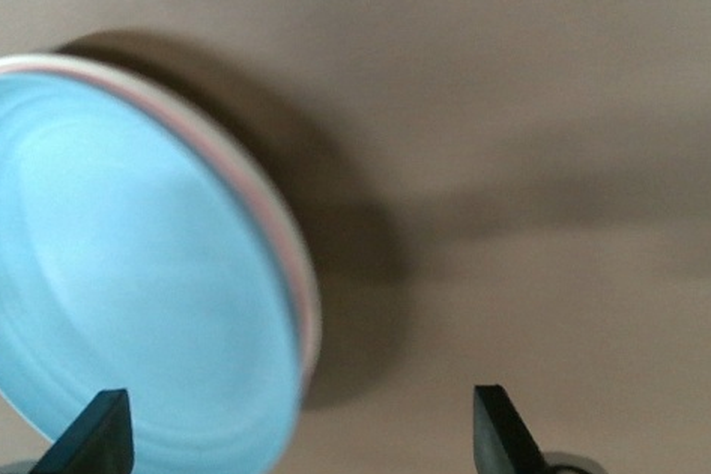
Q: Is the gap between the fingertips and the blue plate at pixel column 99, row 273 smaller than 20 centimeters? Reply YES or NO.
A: YES
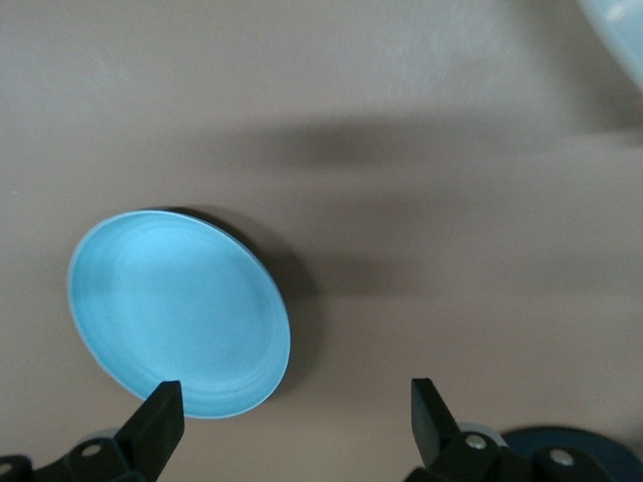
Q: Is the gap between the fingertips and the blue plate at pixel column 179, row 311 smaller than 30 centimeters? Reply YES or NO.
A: YES
